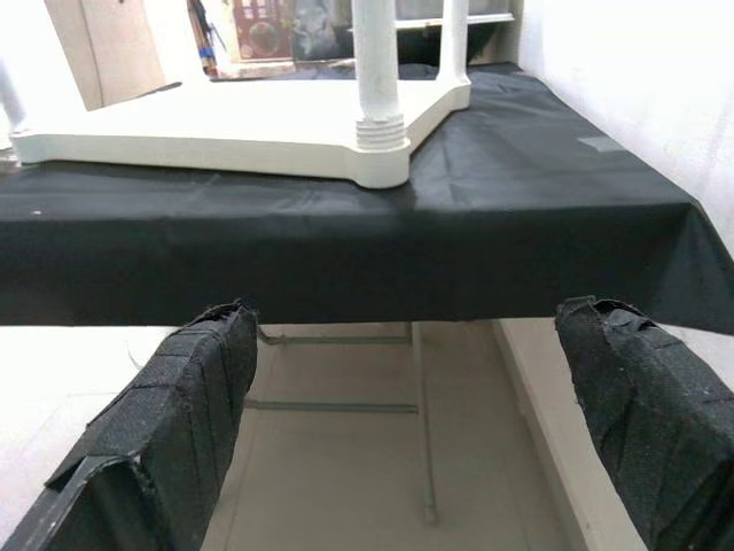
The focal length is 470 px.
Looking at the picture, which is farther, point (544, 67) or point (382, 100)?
point (544, 67)

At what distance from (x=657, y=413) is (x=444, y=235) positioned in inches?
11.35

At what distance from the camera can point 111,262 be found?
0.39 metres

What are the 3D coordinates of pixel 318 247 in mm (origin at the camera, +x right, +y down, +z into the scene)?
(-39, -18, 363)

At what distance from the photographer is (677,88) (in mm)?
463

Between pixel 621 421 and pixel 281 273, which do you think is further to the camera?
pixel 281 273

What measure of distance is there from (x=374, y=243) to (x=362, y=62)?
144mm

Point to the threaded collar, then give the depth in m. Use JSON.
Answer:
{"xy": [379, 129], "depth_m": 0.385}

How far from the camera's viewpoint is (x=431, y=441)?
39.85 inches

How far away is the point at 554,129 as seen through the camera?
555mm

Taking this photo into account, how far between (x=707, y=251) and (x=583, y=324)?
0.30m

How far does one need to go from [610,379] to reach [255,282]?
32.4 centimetres

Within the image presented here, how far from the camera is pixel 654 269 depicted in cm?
34.8

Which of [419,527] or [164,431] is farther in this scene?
[419,527]

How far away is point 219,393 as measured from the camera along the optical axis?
8.2 cm

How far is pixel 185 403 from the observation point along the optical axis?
0.228ft

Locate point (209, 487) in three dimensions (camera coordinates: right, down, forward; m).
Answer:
(-0.027, 0.036, 0.077)

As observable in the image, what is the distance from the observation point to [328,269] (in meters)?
0.37
